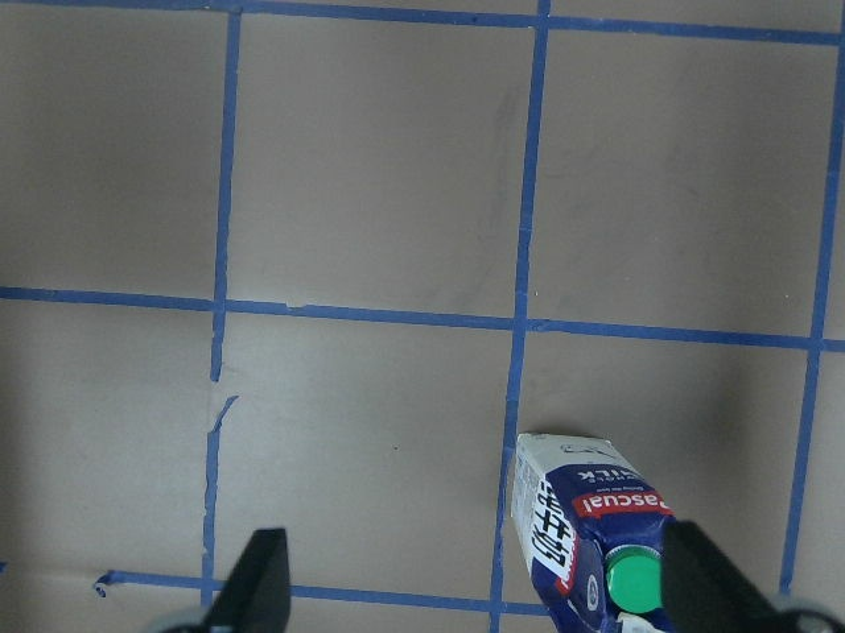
left or right from the gripper to the red label at <597, 504>: right
delta to the green cap at <631, 563> (gripper frame) (mm; count right and up and forward as positive): 93, -82, 145
the red label at <597, 504> approach depth from the jaw tips (mm): 173
